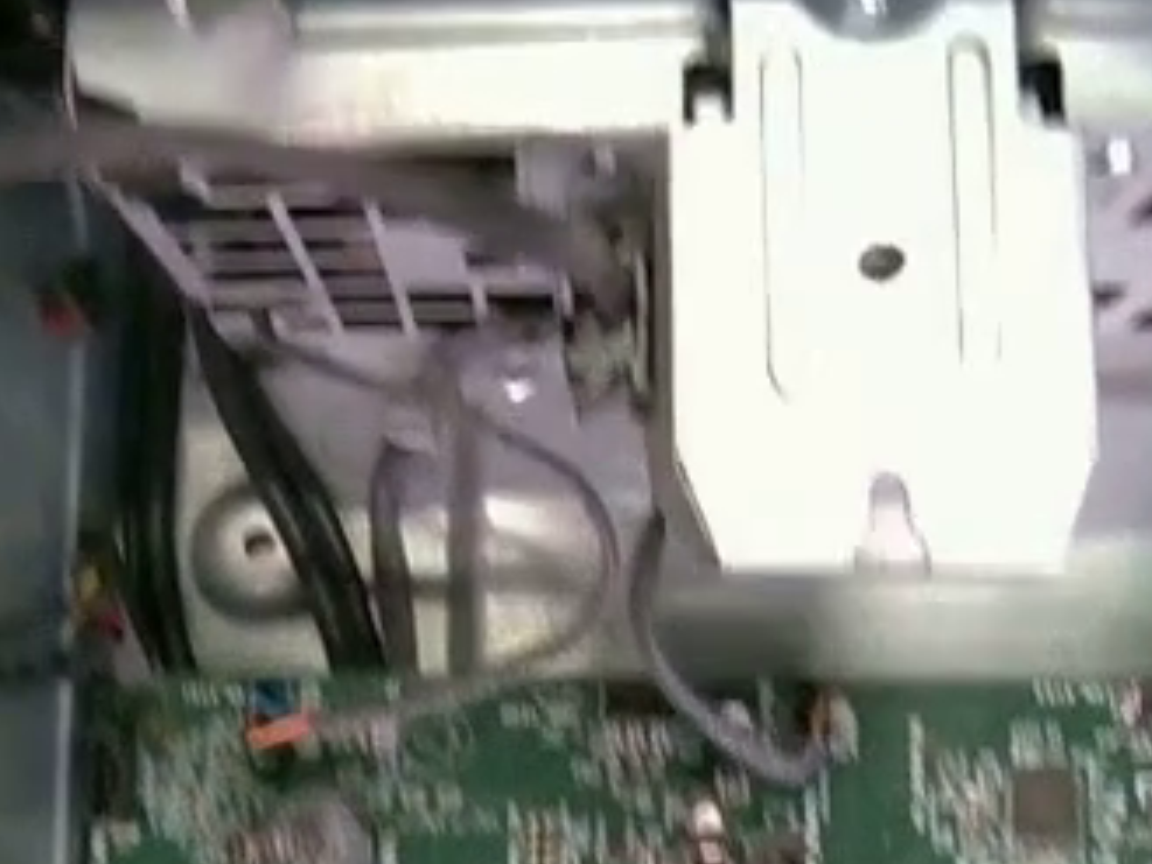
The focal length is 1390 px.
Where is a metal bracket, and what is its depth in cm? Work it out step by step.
Position in the image: (877, 397)
Edges: (671, 210), (1084, 204)
Span in the image = sqrt((1084 - 671)^2 + (210 - 204)^2) = 413 px
True span: about 4.7 cm
Distance from the camera = focal length * true span / span in the image = 1390 * 4.7 / 413 = 15.8 cm
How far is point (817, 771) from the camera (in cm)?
23.5
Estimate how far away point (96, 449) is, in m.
0.24
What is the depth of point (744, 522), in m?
0.16
